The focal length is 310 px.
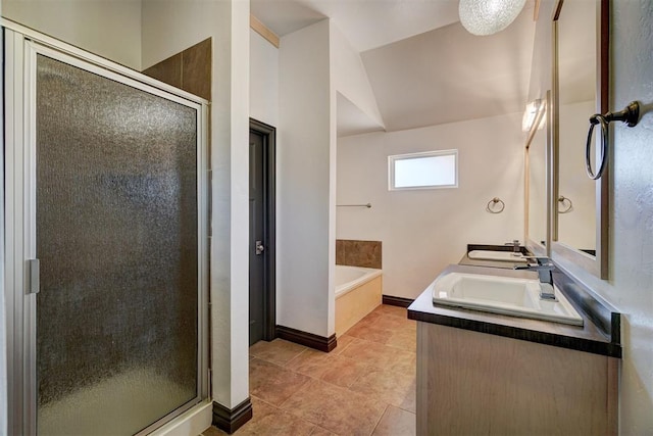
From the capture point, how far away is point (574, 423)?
3.18 feet

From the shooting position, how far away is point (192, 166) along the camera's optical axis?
5.57ft

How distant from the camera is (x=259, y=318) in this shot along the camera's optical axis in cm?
279

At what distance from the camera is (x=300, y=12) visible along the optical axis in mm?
2488

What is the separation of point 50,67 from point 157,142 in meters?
0.46

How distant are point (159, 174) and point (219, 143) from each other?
1.15ft

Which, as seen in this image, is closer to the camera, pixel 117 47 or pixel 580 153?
pixel 580 153

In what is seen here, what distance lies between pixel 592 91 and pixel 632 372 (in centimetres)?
92

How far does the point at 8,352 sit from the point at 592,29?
2.37 metres

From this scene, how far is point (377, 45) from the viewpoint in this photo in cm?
292

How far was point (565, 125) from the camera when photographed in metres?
1.47

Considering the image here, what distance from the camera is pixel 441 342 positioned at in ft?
3.84

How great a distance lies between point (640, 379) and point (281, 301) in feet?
7.92

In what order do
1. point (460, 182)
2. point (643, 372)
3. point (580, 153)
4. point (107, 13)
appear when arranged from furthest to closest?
point (460, 182) → point (107, 13) → point (580, 153) → point (643, 372)

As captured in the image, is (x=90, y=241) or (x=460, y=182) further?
(x=460, y=182)

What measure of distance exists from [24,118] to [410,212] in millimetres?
3383

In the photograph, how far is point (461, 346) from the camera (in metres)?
1.14

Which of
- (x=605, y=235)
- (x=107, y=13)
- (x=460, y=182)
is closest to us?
(x=605, y=235)

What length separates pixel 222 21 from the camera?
1.70 m

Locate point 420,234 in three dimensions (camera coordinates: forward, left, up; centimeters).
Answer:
(369, -112, -19)

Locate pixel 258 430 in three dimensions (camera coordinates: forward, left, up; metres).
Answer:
(1.68, 0.37, -1.15)

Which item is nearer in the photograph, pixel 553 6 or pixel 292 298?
pixel 553 6

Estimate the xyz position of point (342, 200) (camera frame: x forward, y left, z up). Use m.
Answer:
(4.21, -0.21, 0.24)
